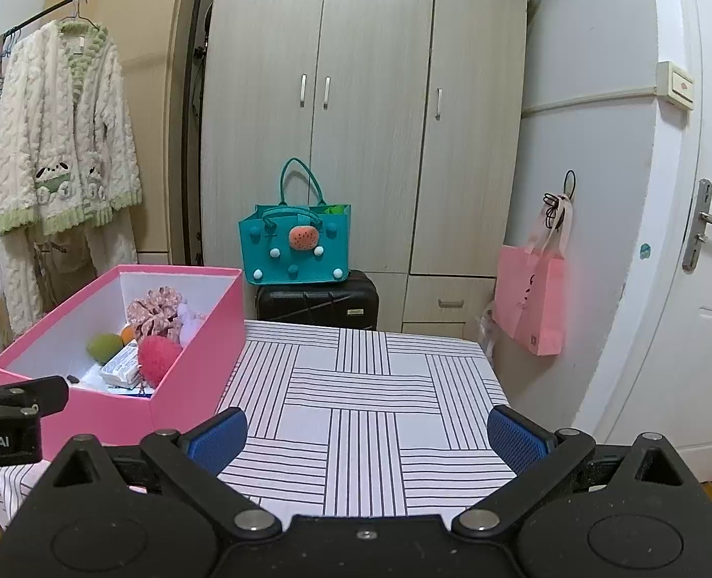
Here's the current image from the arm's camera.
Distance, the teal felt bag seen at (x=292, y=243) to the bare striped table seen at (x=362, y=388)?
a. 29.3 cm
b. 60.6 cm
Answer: b.
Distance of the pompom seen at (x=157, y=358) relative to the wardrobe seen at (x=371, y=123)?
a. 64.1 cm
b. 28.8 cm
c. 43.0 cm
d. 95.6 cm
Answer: d.
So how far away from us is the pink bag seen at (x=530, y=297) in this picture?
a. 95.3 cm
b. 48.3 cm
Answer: a.
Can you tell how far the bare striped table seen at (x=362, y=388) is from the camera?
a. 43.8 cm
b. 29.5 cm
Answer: a.
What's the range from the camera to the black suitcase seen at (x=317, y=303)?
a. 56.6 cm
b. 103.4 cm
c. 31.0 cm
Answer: b.
